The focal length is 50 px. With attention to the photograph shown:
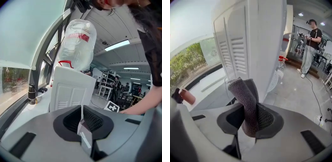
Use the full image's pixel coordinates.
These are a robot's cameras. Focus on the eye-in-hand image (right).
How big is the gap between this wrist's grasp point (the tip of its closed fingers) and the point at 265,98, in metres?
0.670

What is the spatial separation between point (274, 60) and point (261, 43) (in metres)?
0.052

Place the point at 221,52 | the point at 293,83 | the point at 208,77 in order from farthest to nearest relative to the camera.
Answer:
the point at 293,83
the point at 208,77
the point at 221,52

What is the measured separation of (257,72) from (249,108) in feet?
0.350

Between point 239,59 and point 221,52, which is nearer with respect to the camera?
point 239,59

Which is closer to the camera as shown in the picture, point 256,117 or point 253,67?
point 256,117

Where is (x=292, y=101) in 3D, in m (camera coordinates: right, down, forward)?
(0.701, 0.350, 0.623)

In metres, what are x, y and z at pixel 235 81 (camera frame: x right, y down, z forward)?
(-0.030, 0.001, 0.091)

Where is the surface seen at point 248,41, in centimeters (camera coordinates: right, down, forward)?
(-0.7, -10.0, 10.1)

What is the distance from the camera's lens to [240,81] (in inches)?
3.66

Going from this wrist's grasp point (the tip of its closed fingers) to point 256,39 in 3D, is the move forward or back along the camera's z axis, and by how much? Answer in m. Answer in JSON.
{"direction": "back", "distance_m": 0.020}

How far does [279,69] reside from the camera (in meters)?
0.747

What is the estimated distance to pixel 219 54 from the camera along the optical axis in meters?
0.195

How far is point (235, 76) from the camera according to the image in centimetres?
23.5

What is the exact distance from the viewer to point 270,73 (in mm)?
136

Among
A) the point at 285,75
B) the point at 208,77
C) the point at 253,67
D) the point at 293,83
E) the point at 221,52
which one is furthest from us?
the point at 285,75

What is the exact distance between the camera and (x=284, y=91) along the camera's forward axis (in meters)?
0.766

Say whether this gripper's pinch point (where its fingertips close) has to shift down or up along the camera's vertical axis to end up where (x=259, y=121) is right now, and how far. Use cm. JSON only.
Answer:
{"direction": "down", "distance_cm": 4.2}

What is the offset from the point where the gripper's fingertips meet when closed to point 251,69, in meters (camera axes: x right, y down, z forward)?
(0.009, -0.088, 0.047)

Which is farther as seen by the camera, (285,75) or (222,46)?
(285,75)

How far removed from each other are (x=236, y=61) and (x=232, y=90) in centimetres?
12.2

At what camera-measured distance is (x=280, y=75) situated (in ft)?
2.557

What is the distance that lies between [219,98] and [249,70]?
0.414 meters

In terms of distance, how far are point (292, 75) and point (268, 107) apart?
158.8 cm

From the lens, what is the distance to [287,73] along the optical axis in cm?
117.1

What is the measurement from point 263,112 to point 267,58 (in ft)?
0.389

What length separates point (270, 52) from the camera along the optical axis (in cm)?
9.5
